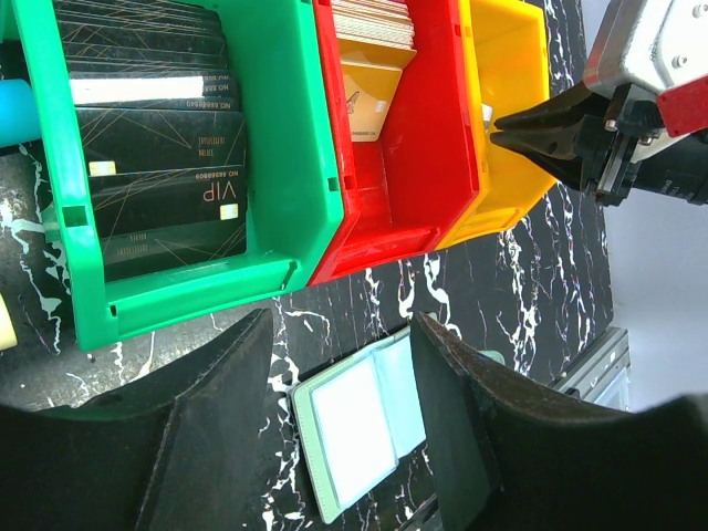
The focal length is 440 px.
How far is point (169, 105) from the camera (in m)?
0.22
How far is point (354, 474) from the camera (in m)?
0.32
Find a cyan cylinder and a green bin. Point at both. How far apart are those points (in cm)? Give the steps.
Cyan cylinder: at (18, 107), depth: about 17.8 cm
Green bin: at (295, 212), depth: about 22.9 cm
Difference in the image plane: about 11.6 cm
Depth difference = 22.9 - 17.8 = 5.1 cm
Distance = sqrt(difference in the image plane^2 + depth difference^2) = sqrt(11.6^2 + 5.1^2) = 12.7 cm
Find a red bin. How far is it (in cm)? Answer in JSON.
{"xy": [409, 183], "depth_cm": 32.5}
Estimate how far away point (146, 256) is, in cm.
22.6
